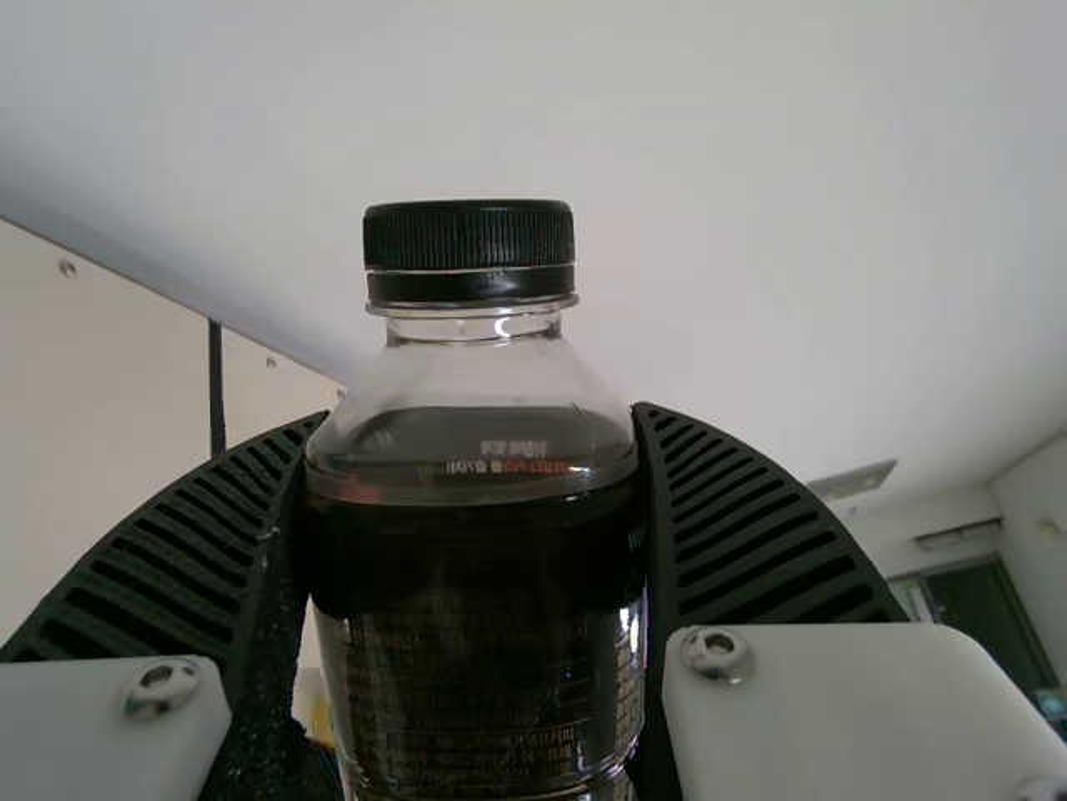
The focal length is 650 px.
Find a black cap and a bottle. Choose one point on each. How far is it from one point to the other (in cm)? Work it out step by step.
Black cap: pixel (430, 251), depth: about 10.1 cm
Bottle: pixel (472, 533), depth: about 9.1 cm
Gap across the image: about 4.2 cm
Depth gap = 10.1 - 9.1 = 1.0 cm
Distance = sqrt(gap across the image^2 + depth gap^2) = sqrt(4.2^2 + 1.0^2) = 4.3 cm
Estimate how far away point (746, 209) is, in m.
0.658
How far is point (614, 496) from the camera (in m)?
0.097
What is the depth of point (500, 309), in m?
0.104
